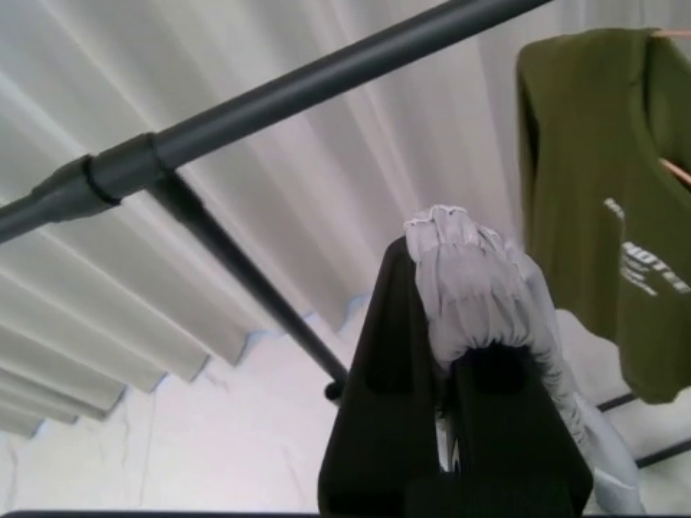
(1) What's the depth of the point at (328,213) in this frame (m)?
Solution: 1.29 metres, roughly.
(2) Which one is more distant from the lens: the point at (144,325) or the point at (164,229)?
Solution: The point at (144,325) sits farther back.
(3) How far does the camera sit from the point at (330,39) (m)?
Solution: Roughly 0.90 metres from the viewpoint.
(4) Distance, the point at (369,256) to the point at (330,39) (m)?
Solution: That's roughly 0.69 metres.
(5) Work out how far the point at (372,194) is from the camera's viewpoint. Report lengths in m.
Solution: 1.24 metres.
(6) So how far away from us is the point at (369,256) in this picture (m)?
Solution: Maybe 1.44 metres.
(7) Give me the depth of the point at (180,239). Report lengths in m.
Solution: The depth is 1.25 metres.
(8) If you stretched a string from the point at (180,239) straight to the point at (372,194), how long would it be (m)?
Solution: It's about 0.51 metres.
